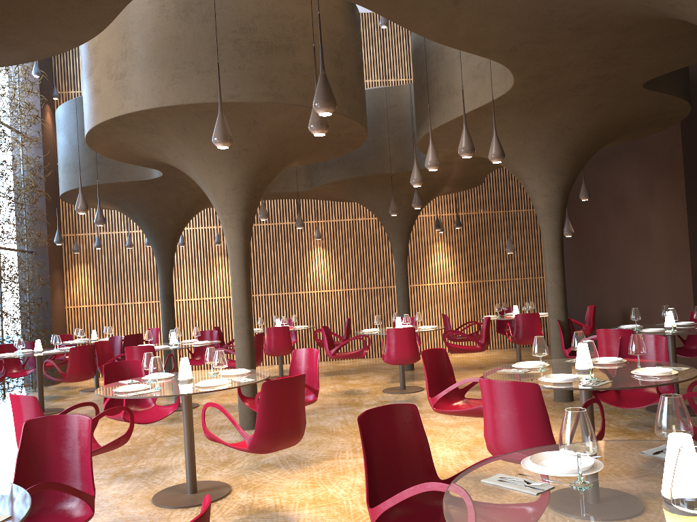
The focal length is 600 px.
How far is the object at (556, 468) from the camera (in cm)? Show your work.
Endpoints: (520, 462), (603, 465)
Actual size ≈ 35.2 cm
Size in the image = √((603 - 520)² + (465 - 462)²) = 83 px
Depth = focal length · actual size / size in the image = 600 · 35.2 / 83 = 254.5 cm
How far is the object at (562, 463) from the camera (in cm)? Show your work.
Endpoints: (523, 460), (590, 467)
Actual size ≈ 28.9 cm
Size in the image = √((590 - 523)² + (467 - 460)²) = 67 px
Depth = focal length · actual size / size in the image = 600 · 28.9 / 67 = 258.8 cm
